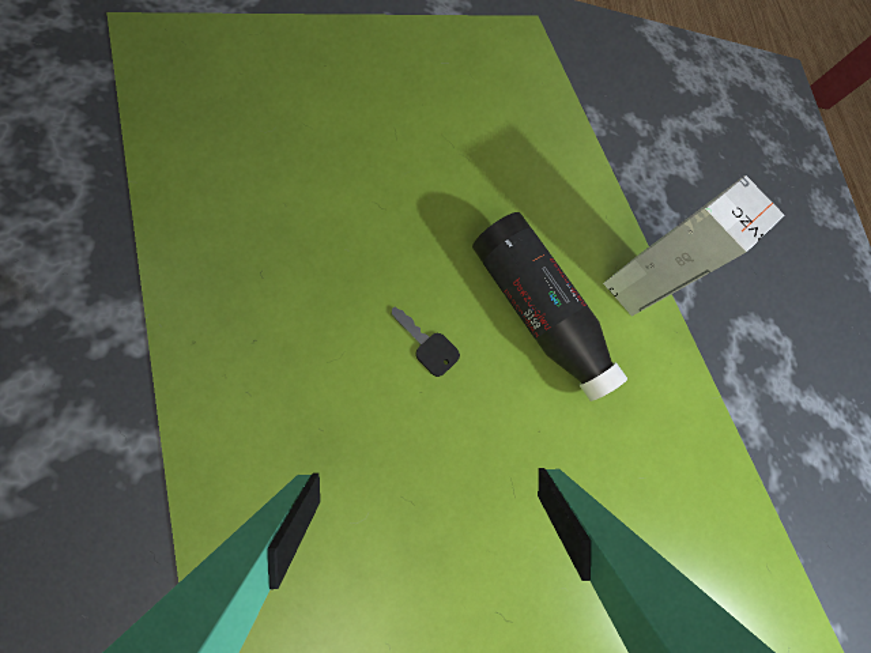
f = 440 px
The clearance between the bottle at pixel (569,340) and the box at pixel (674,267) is 49 millimetres.
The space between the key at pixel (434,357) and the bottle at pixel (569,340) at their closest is 52 millimetres.
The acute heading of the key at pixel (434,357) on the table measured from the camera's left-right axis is 45 degrees.
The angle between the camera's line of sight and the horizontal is 66 degrees.
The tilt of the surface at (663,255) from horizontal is 90 degrees.
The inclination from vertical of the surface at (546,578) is 90 degrees.
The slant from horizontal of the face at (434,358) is 0 degrees.
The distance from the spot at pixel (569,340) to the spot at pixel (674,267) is 92 millimetres.
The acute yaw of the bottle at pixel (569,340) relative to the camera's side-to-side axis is 57 degrees.
